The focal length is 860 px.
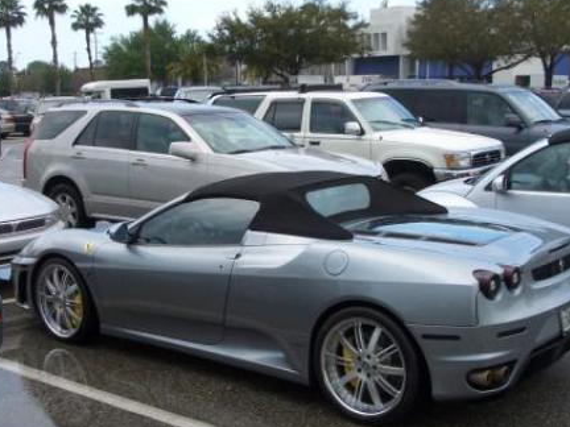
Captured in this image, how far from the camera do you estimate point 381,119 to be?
40.7 ft

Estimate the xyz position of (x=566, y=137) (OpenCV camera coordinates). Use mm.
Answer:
(2300, -618, 7112)

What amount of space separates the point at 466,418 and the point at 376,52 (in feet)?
230

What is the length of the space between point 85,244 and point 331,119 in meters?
6.82

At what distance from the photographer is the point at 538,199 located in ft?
23.6

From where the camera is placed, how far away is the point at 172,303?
5.50 m

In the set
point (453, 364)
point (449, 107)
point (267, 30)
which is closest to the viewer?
point (453, 364)

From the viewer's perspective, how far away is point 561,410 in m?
4.91

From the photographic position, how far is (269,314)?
498 centimetres

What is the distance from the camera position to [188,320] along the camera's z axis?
545 centimetres

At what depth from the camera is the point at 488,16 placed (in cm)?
4254

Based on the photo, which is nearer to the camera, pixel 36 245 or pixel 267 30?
pixel 36 245

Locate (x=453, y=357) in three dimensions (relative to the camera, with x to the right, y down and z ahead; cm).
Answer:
(85, 73, 434)

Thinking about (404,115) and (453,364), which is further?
(404,115)

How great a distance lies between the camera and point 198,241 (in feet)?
18.2

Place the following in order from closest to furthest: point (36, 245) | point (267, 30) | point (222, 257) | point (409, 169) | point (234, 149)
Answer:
point (222, 257)
point (36, 245)
point (234, 149)
point (409, 169)
point (267, 30)

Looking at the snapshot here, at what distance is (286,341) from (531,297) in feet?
4.51

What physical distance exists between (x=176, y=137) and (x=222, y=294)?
526 cm

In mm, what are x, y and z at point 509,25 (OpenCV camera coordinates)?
(10812, -9034, 41988)

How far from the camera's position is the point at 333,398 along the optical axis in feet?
15.7

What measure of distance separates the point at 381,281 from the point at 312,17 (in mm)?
35736

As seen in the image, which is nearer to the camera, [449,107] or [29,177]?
[29,177]

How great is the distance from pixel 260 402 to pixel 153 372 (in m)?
0.94
